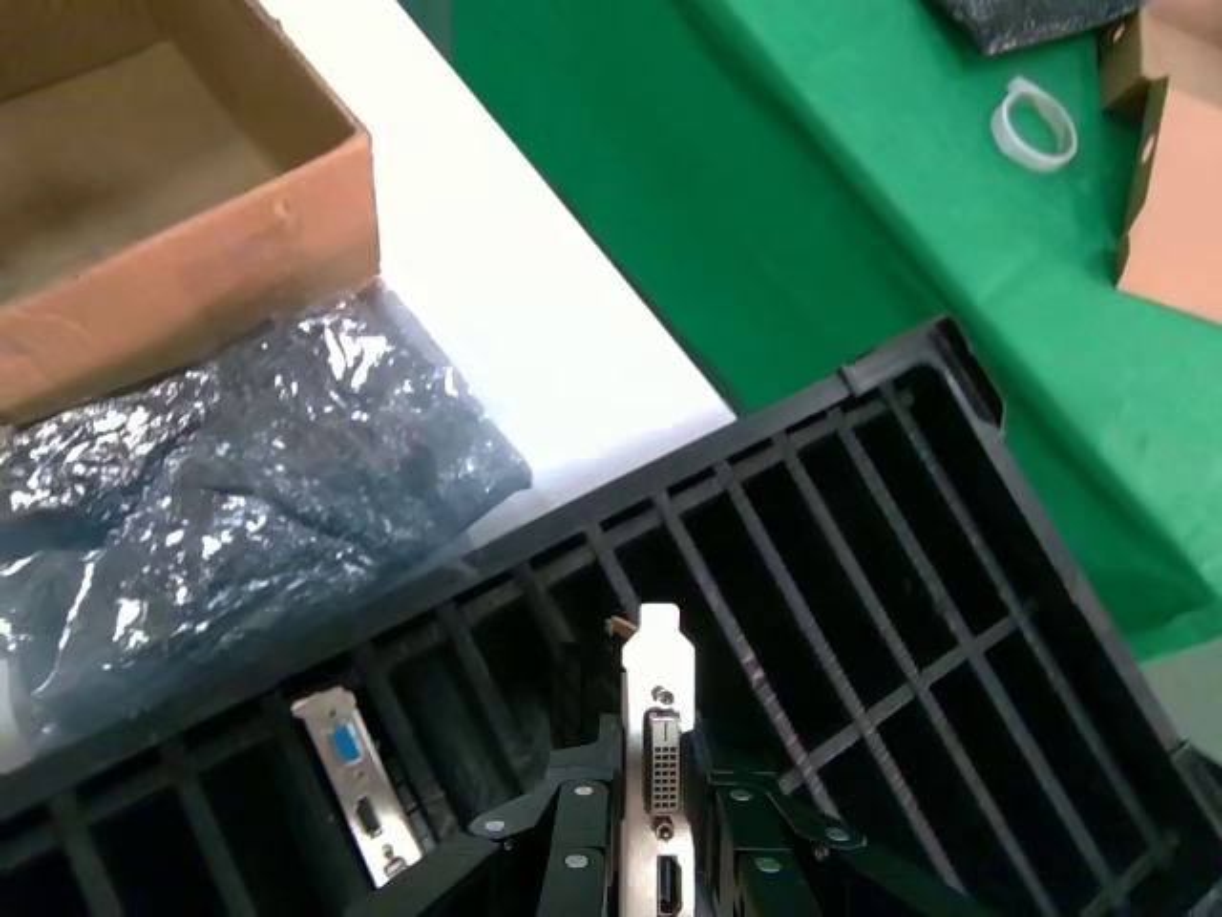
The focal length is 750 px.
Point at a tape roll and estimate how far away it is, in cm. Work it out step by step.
Location: (1032, 125)
Edge pixels: (999, 105), (1075, 156)
Apparent size = √((1075 − 999)² + (156 − 105)²) = 92 px
Real size ≈ 9.4 cm
Depth = focal length × real size ÷ apparent size = 750 × 9.4 ÷ 92 = 76.6 cm
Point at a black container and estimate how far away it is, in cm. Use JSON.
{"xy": [802, 409], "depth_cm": 38.4}
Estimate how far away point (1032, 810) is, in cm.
38.6
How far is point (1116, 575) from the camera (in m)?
0.711
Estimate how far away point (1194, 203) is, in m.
0.729
